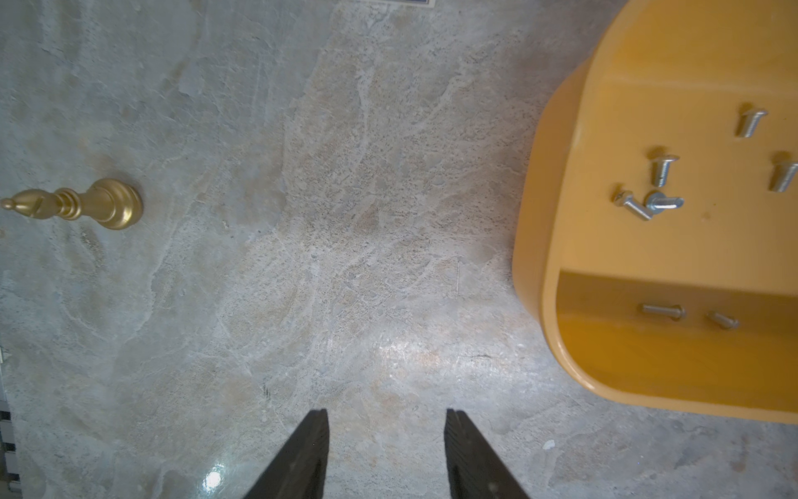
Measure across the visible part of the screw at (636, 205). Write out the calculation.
Actual span ≈ 2.5 cm
Edges: (616, 194), (652, 214)
Apparent span = sqrt((652 - 616)^2 + (214 - 194)^2) = 41 px
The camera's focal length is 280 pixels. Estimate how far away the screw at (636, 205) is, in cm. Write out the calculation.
Depth = focal length * actual span / apparent span = 280 * 2.5 / 41 = 17.1 cm
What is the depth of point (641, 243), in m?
0.169
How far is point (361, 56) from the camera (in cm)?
15.9
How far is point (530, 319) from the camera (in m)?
0.184
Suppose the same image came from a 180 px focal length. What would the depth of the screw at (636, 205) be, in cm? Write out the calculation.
Depth = focal length * actual span / apparent span = 180 * 2.5 / 41 = 11.0 cm
